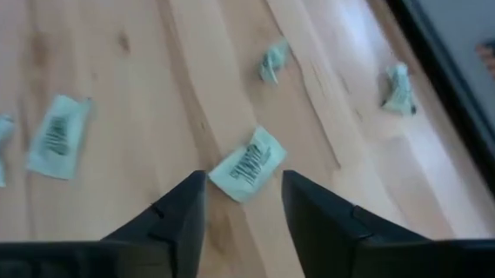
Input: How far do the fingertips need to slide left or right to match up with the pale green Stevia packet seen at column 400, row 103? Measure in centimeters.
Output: right: 14.9 cm
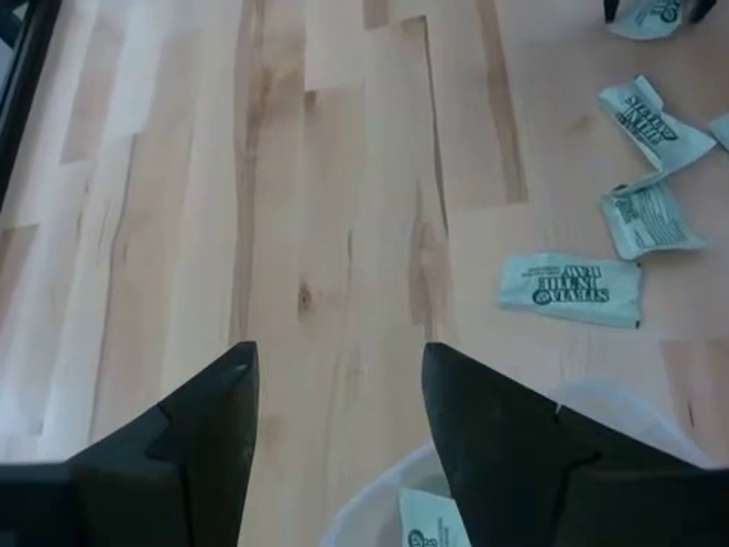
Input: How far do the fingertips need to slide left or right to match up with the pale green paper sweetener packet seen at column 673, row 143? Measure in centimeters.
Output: right: 17.9 cm
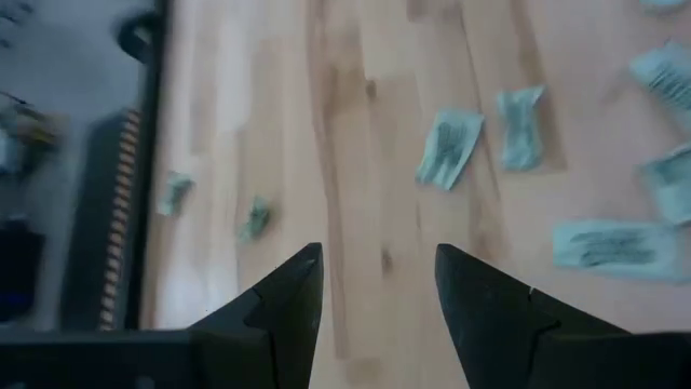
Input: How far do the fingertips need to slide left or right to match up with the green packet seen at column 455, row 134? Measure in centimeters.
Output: right: 6.6 cm
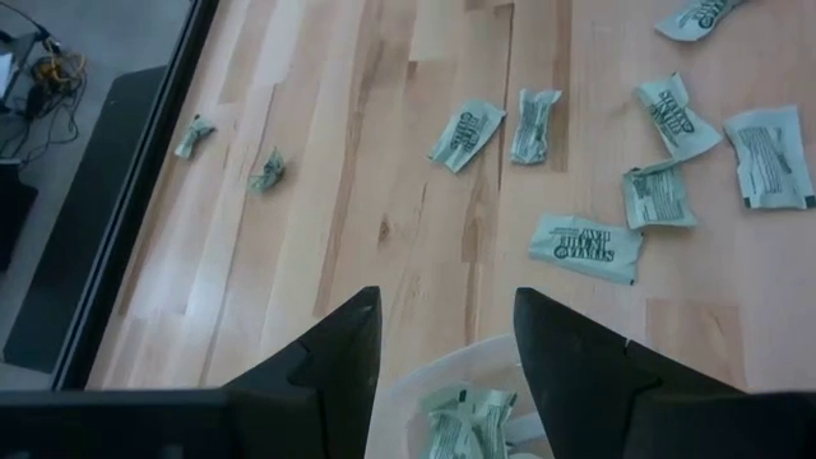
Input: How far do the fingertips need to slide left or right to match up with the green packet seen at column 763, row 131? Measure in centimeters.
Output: right: 19.1 cm
